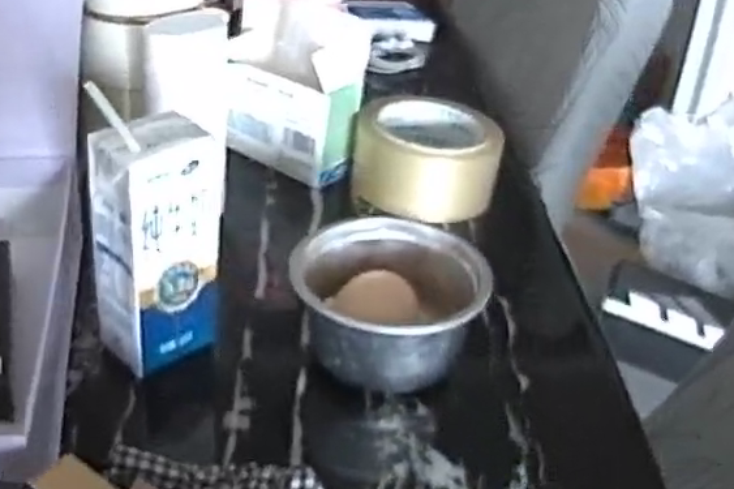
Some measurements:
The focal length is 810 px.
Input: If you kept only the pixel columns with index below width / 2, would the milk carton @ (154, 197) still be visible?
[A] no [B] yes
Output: [B] yes
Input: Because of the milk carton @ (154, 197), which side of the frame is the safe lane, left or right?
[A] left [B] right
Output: [B] right
